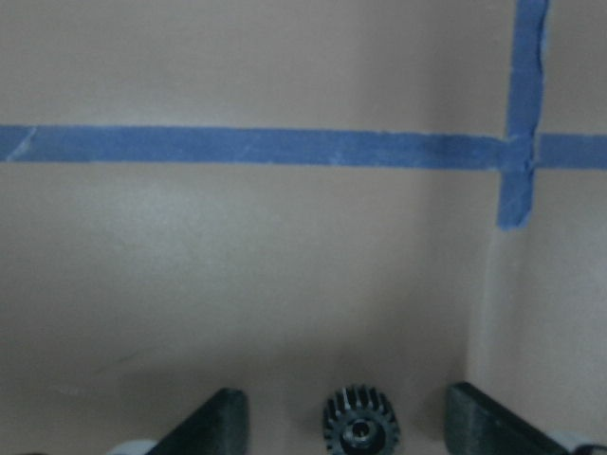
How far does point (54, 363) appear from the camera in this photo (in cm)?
13.2

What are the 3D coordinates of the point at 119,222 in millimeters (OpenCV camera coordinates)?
(-53, -2, 126)

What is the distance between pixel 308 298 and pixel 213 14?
8.3cm

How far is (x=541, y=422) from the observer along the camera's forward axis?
0.138 m

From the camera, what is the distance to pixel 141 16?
0.119 meters

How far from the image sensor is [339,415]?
12.7 cm

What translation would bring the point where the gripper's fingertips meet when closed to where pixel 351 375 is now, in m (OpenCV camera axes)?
(0.001, -0.013, -0.026)

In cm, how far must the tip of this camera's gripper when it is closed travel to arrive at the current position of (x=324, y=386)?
2.8

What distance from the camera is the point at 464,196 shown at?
0.417ft

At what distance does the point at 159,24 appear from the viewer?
0.390ft

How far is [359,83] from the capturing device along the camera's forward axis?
0.122 metres

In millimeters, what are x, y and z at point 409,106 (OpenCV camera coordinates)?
(29, -34, 123)

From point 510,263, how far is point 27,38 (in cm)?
15.0

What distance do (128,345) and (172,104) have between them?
0.072m

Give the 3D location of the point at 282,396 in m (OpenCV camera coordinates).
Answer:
(-0.007, 0.051, 0.135)

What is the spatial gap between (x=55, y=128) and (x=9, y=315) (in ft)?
0.186

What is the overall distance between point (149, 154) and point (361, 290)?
73 millimetres

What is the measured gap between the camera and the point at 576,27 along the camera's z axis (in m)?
0.121

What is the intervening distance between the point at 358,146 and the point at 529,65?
52 millimetres

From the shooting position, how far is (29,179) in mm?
124

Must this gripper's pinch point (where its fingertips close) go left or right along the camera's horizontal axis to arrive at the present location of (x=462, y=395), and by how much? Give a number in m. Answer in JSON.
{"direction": "right", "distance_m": 0.035}
